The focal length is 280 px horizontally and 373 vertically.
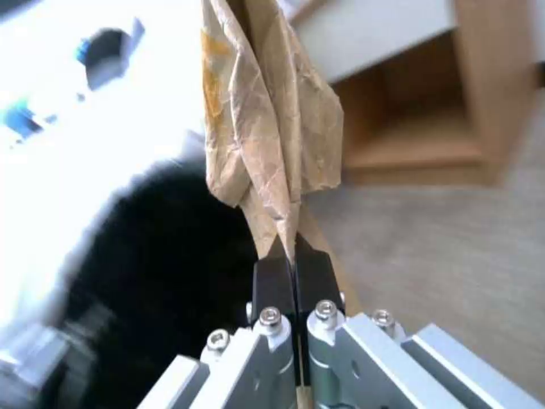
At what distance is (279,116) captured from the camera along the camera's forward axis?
0.411 ft

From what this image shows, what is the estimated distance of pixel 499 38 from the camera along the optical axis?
668 millimetres

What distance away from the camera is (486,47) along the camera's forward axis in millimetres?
658

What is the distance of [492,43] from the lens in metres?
0.665

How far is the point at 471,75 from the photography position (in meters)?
0.626
